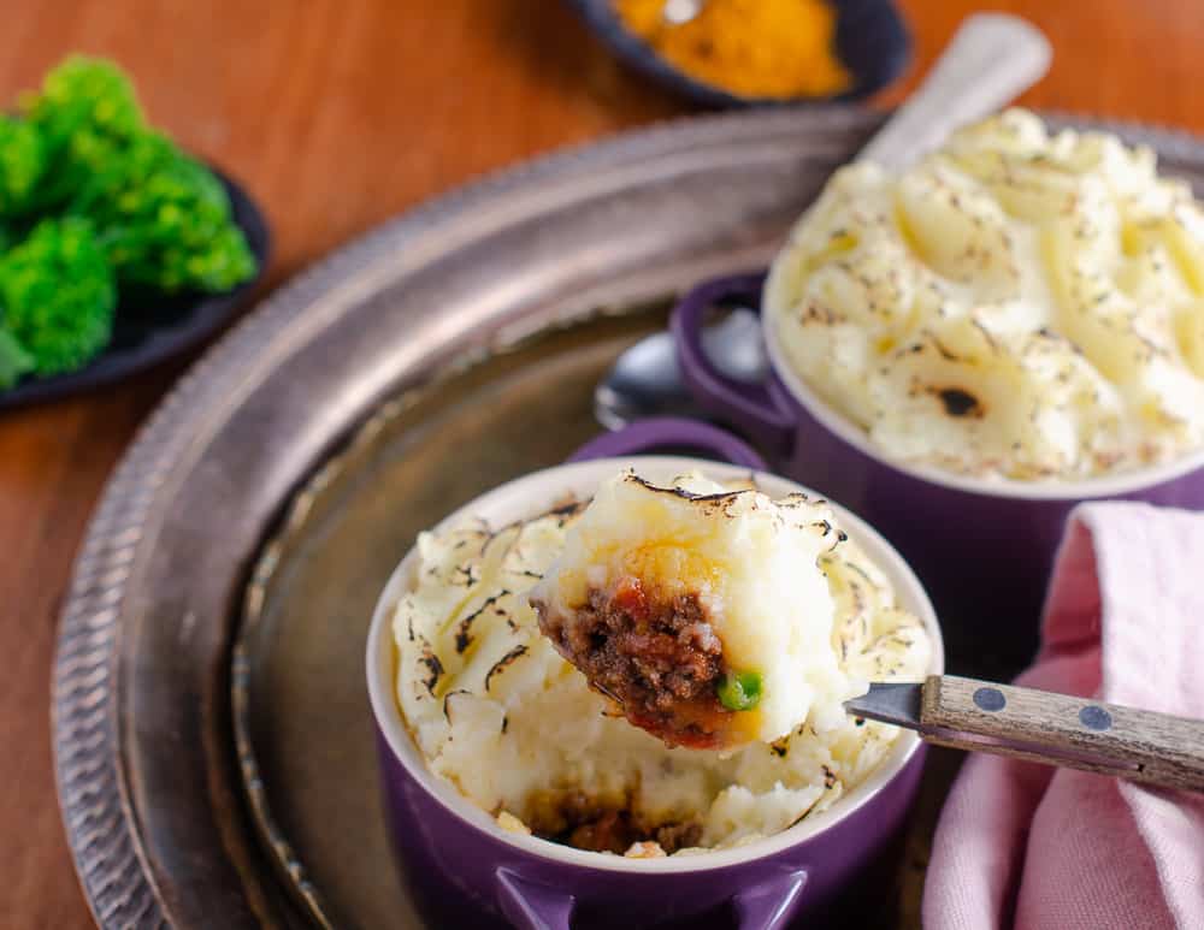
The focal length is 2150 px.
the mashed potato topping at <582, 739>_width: 3.3 inches
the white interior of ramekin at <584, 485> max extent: 4.0 inches
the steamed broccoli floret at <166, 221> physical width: 1.7 inches
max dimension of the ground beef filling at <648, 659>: 1.4 inches
